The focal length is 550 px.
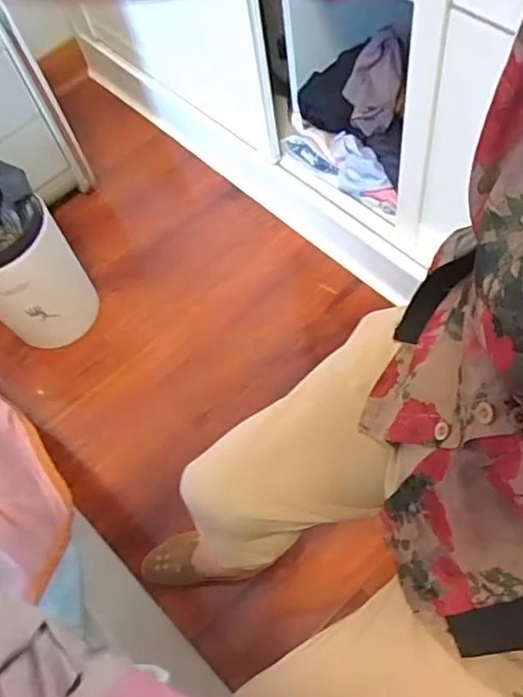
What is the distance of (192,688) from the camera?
32.68 inches

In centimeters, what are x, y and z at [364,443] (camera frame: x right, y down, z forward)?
(10.0, 9.2, 51.5)

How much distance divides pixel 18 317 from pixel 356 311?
691mm

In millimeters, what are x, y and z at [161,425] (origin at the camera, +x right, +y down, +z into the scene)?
(-208, 168, 1169)

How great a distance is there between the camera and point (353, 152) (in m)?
1.185

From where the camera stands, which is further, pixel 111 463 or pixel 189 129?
pixel 189 129

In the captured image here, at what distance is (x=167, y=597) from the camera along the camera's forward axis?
95.4 cm

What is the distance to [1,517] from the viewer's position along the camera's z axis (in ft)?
2.124

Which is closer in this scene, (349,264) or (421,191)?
(421,191)

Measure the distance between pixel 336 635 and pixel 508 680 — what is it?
144mm

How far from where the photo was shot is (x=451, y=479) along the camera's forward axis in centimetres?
34.9

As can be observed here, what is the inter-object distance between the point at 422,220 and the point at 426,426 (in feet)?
2.644

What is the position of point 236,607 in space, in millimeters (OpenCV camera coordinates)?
(-45, 463, 925)

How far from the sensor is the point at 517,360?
0.793ft

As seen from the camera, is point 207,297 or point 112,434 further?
point 207,297

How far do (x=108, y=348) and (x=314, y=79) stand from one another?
0.700 metres

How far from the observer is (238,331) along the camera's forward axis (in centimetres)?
123.3

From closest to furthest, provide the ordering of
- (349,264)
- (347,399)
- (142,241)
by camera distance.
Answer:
1. (347,399)
2. (349,264)
3. (142,241)

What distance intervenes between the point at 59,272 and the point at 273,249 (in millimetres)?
464

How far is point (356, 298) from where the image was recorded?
3.957ft

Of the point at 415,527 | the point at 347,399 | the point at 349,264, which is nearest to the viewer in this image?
the point at 415,527

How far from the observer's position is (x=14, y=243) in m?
1.110

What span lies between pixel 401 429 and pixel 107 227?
122.8 centimetres
